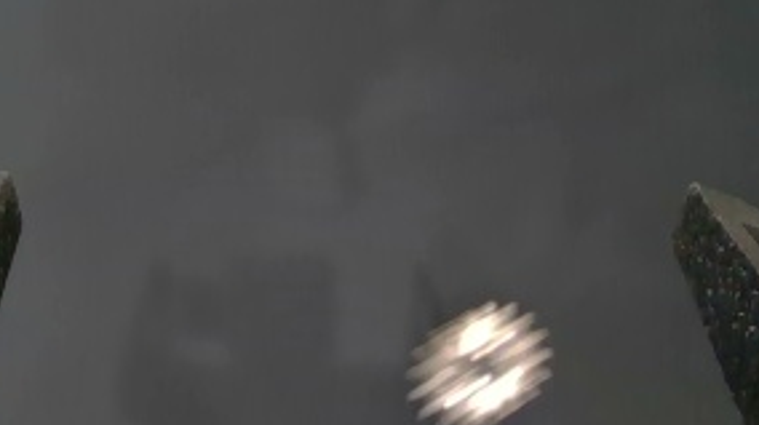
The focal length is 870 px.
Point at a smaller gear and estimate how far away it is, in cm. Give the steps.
Location: (482, 364)
Opposite edges: (417, 409), (537, 329)
Apparent span = sqrt((537 - 417)^2 + (409 - 329)^2) = 144 px
Physical span ≈ 5.8 cm
Distance from the camera = focal length * physical span / apparent span = 870 * 5.8 / 144 = 35.0 cm
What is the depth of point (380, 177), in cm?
34.7
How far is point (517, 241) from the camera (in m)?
0.348
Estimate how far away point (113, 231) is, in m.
0.346
